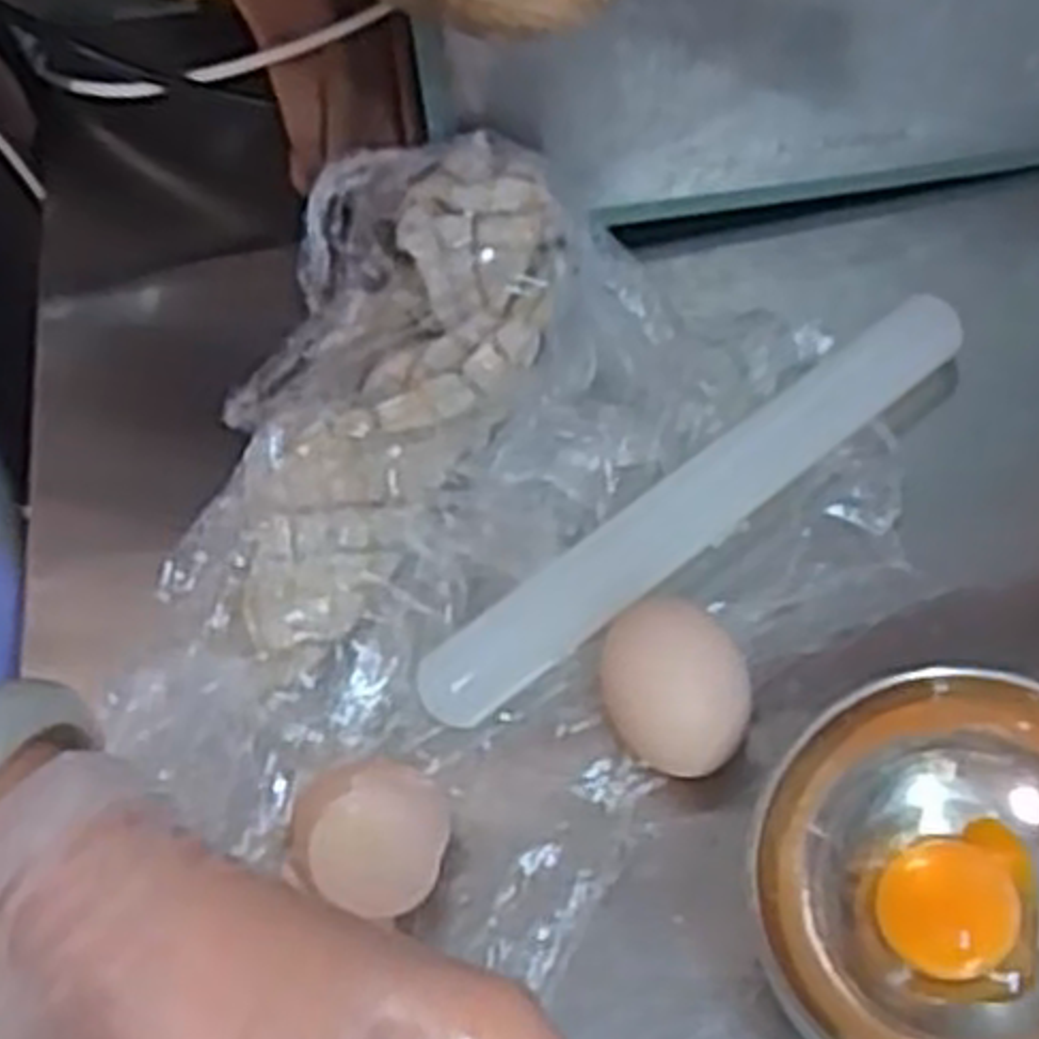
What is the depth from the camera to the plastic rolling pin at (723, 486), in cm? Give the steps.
Edge pixels: (426, 710), (955, 312)
True span parallel to the image plane ~ 21.7 cm
Span in the image = sqrt((955 - 426)**2 + (710 - 312)**2) = 662 px
Focal length ~ 1520 px
Distance from the camera = focal length * true span / span in the image = 1520 * 21.7 / 662 = 49.8 cm
